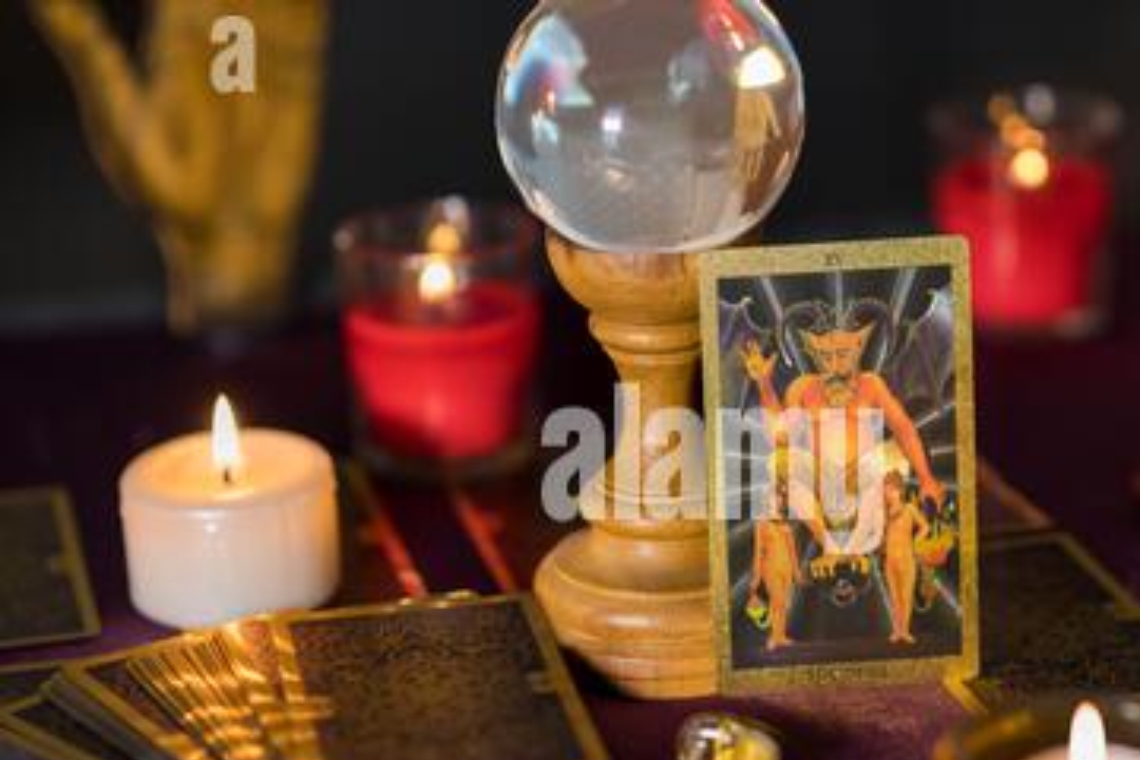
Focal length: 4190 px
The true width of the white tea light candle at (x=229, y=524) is 2.4 inches.
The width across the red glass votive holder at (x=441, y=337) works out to 2.3 inches.
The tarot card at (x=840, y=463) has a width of 2.8 inches.
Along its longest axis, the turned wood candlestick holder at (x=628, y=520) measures 4.7 inches.
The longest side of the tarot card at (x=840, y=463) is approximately 4.6 inches.
